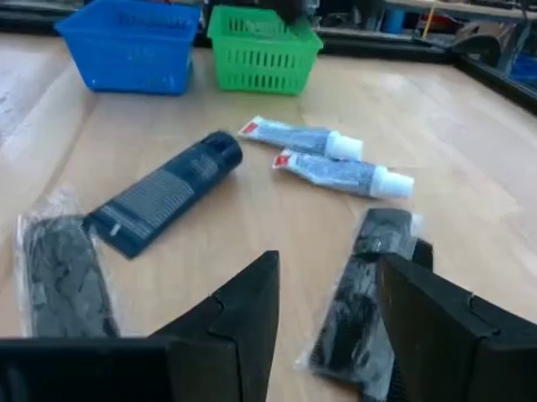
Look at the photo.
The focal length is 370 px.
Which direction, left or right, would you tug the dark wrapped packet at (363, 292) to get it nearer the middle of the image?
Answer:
left
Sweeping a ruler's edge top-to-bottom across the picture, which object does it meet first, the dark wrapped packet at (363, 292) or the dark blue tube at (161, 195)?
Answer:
the dark blue tube
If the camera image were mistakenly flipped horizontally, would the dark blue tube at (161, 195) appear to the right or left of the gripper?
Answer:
right
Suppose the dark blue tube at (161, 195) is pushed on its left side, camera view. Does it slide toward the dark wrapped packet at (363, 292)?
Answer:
yes
